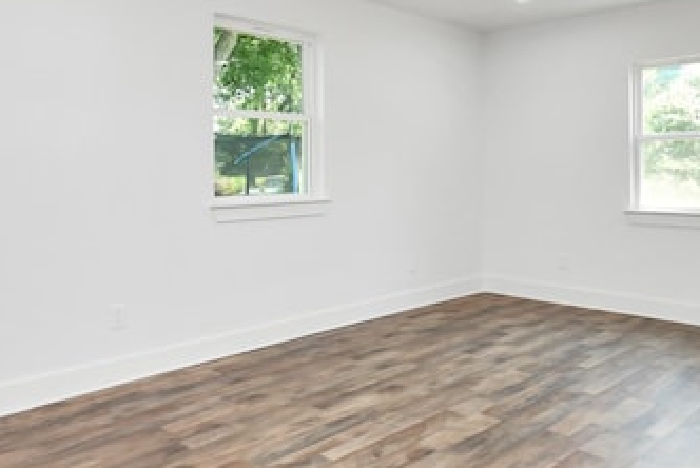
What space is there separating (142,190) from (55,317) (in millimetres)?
851

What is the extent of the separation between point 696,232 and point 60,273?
4705 mm

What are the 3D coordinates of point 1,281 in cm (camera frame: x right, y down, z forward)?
(-180, 23, 334)

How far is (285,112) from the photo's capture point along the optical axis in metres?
4.75

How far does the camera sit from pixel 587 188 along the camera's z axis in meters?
5.83

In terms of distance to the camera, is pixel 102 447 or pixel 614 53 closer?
pixel 102 447

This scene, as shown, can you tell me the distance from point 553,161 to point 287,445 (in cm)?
404

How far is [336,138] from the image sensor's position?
5.01m

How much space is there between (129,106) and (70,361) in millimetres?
1483

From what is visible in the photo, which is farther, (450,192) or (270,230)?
(450,192)

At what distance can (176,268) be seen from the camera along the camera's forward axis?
4075 mm

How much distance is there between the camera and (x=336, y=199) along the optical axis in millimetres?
5057

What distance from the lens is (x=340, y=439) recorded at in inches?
121

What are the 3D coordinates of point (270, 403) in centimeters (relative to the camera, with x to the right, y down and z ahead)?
(-42, 88, 352)

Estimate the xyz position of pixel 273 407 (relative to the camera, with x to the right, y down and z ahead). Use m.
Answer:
(-0.40, 0.89, 3.46)

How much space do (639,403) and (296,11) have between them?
3348 mm

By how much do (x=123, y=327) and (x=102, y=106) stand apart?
1.30 meters

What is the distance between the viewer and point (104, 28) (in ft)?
11.8

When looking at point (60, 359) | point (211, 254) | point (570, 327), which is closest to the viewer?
point (60, 359)

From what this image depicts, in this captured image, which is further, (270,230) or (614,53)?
(614,53)

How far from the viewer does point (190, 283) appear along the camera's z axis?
13.6ft

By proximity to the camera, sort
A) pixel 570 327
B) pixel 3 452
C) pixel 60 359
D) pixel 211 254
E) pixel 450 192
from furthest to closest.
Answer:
pixel 450 192 → pixel 570 327 → pixel 211 254 → pixel 60 359 → pixel 3 452

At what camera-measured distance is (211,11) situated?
4.11 meters
